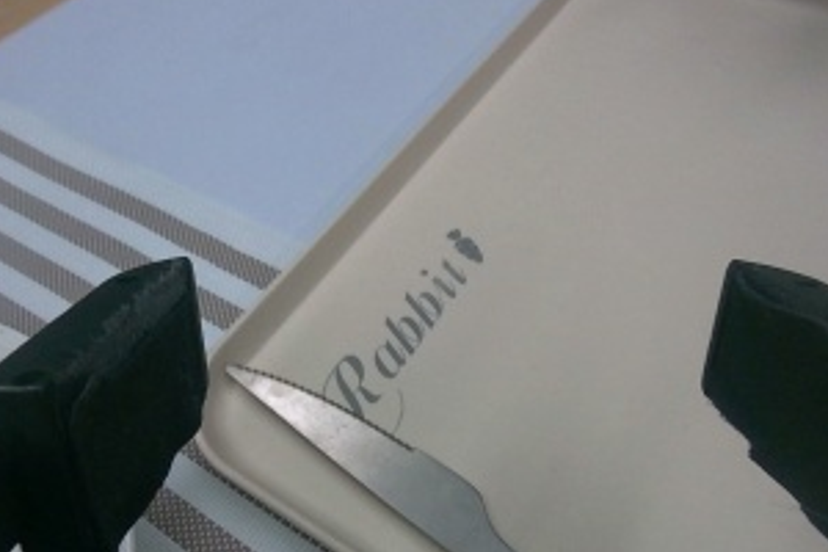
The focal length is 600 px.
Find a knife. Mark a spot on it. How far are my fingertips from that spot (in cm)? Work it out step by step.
Where the fingertips would meet: pixel (440, 288), depth ≈ 10.8 cm
Knife: pixel (407, 478), depth ≈ 19.3 cm
Ahead = object depth − fingertip depth = 19.3 − 10.8 = 8.5 cm
Right of the fingertips ≈ -0.7 cm
Down from the fingertips ≈ 5.7 cm
Total distance = √(ahead² + right² + down²) = √(8.5² + (-0.7)² + 5.7²) = 10.3 cm
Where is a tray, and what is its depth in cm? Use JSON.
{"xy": [680, 142], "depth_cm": 27.7}
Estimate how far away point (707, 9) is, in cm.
33.6
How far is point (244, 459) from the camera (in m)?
0.20
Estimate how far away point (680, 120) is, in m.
0.29
